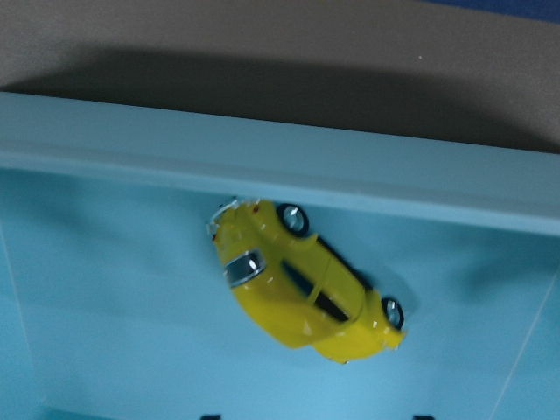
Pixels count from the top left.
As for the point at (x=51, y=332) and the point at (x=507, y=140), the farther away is the point at (x=51, y=332).
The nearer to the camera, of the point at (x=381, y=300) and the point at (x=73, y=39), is the point at (x=73, y=39).
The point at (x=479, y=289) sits 0.21 m from the camera.
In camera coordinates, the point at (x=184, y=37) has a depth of 0.18 m.
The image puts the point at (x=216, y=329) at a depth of 0.24 m.
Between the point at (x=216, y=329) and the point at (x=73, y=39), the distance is 0.17 m.
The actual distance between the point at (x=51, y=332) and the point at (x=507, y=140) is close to 0.28 m.
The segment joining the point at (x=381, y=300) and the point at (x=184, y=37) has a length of 0.16 m.
